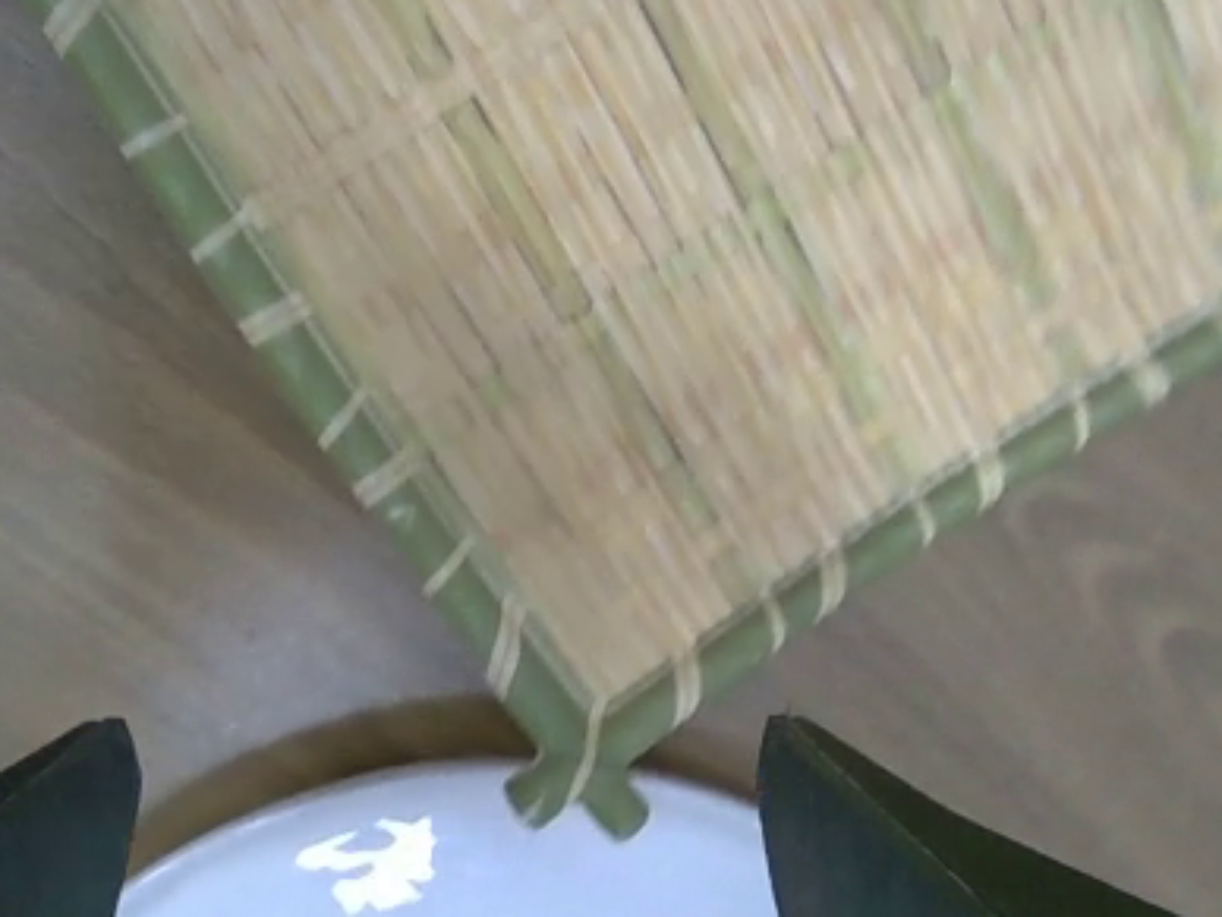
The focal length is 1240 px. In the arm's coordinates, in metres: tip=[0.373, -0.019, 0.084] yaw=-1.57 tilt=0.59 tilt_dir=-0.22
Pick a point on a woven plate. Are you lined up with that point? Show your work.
Woven plate: at (694, 200)
Going straight down, the gripper lands at: (395, 579)
Offset right in the picture ~ 0.051 m
Offset up in the picture ~ 0.063 m
Picture right, in the arm's axes = (cos(yaw), sin(yaw)) = (cos(-1.57), sin(-1.57)) = (0.001, -1.000)
Picture up, in the arm's axes = (-sin(yaw), cos(yaw)) = (1.000, 0.001)
Move = offset right * picture right + offset up * picture up = 0.051 * (0.001, -1.000) + 0.063 * (1.000, 0.001) = (0.063, -0.051) m
Goal = tip + move = (0.373, -0.019) + (0.063, -0.051) = (0.436, -0.070) m
Distance to move = sqrt(0.063**2 + (-0.051)**2) = 0.081 m
Lined up (within 0.02 m)? 0.081 >= 0.02, so no
